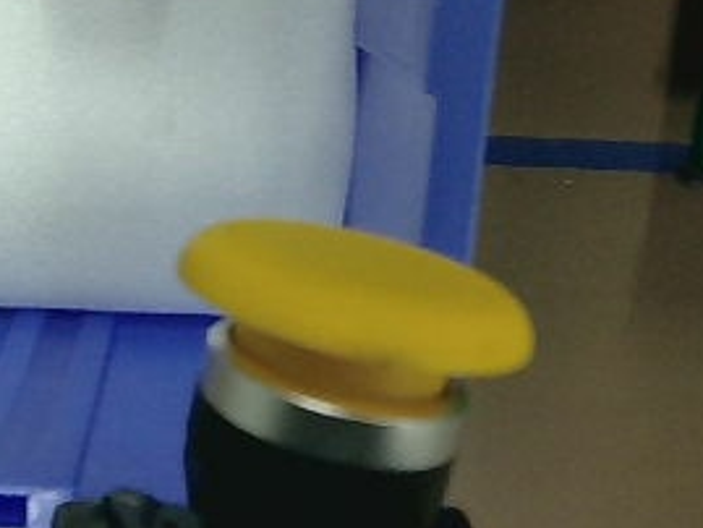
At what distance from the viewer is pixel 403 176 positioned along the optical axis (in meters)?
0.299

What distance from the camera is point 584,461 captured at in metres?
0.452

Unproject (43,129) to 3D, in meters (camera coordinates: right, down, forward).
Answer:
(-0.094, -0.041, 0.362)

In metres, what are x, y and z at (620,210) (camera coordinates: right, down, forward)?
(0.090, -0.019, 0.426)

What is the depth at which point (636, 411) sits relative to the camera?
0.449 metres

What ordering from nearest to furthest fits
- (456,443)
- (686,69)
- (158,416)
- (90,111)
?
(456,443) < (158,416) < (90,111) < (686,69)

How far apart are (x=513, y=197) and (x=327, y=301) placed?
28.2cm

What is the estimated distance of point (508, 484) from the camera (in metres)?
0.452

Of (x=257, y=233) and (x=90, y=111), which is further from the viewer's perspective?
(x=90, y=111)

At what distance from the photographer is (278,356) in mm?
147

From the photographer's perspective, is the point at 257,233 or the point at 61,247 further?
the point at 61,247

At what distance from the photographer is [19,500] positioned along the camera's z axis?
28.2 centimetres

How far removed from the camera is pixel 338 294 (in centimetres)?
14.6

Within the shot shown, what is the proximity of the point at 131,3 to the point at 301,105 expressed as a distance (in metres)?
0.060

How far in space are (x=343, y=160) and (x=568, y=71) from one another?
0.087m

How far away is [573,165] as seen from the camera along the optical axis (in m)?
0.418

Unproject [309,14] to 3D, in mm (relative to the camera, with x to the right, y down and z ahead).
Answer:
(-12, -75, 362)

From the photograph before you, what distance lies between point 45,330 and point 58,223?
3.3 cm

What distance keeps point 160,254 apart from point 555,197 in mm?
137

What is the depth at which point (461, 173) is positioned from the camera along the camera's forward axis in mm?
271

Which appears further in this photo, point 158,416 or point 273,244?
point 158,416

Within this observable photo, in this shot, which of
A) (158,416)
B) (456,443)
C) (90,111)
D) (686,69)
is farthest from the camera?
(686,69)

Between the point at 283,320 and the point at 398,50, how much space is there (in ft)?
0.550
